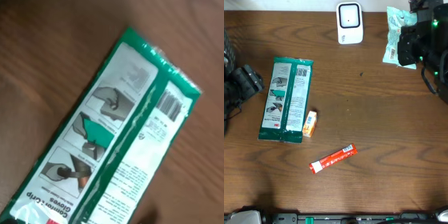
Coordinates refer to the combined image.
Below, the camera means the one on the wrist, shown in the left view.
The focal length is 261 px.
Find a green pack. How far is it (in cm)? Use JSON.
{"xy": [107, 168], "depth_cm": 31.3}
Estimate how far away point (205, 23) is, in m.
0.40
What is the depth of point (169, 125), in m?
0.35
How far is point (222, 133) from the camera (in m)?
0.41
